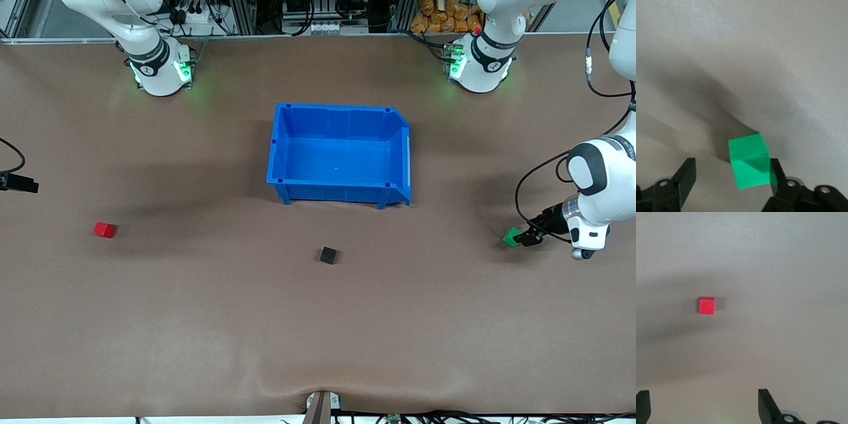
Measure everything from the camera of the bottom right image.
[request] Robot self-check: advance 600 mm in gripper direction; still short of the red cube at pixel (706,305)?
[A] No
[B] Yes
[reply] A
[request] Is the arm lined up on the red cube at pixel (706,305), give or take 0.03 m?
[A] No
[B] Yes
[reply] A
